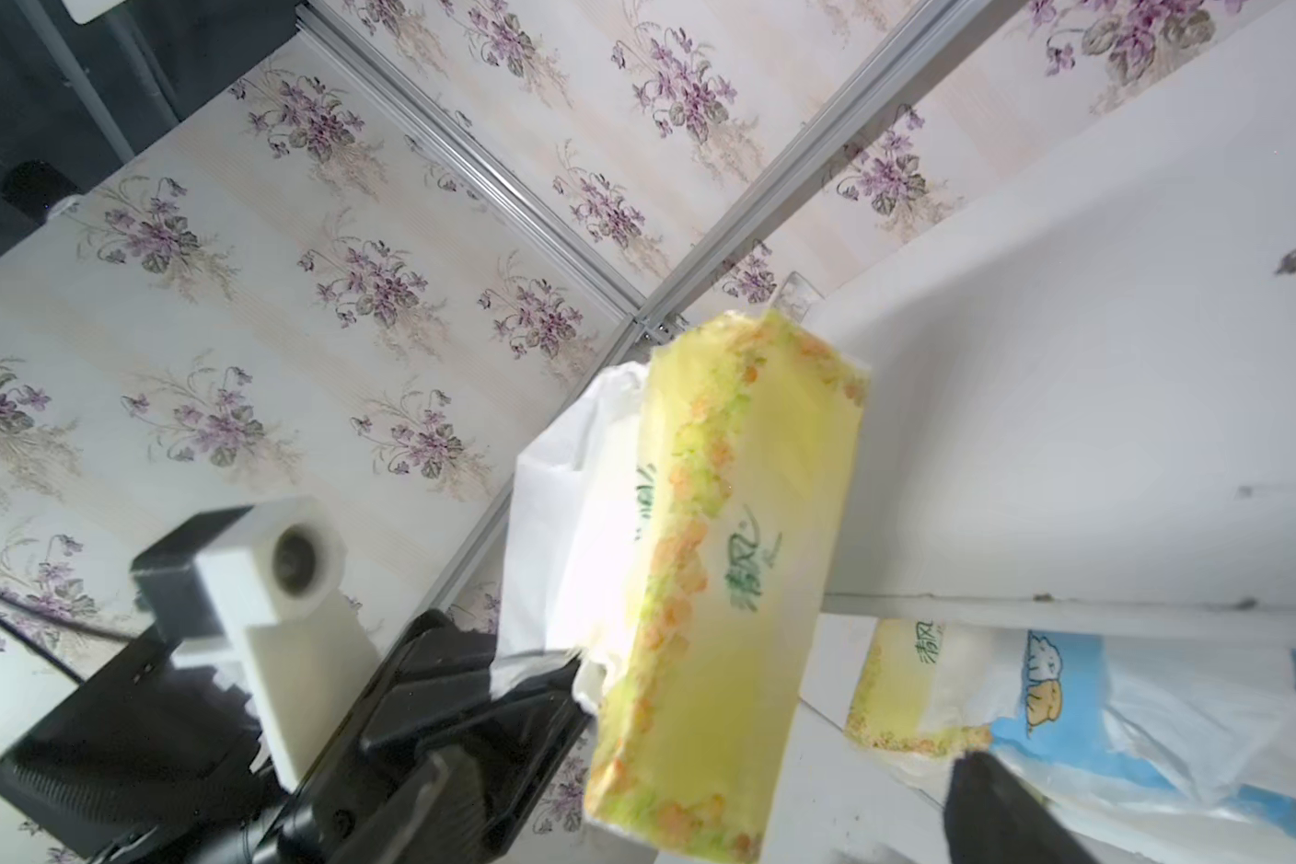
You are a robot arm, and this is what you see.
1. How wide should I open the fingers to get around the yellow tissue pack @ [752, 390]?
A grasp on the yellow tissue pack @ [752, 390] requires a jaw opening of about 2.0 in.
2. How far into the scene is the yellow tissue pack @ [752, 390], counting from the camera?
The camera sees the yellow tissue pack @ [752, 390] at a depth of 6.4 in.
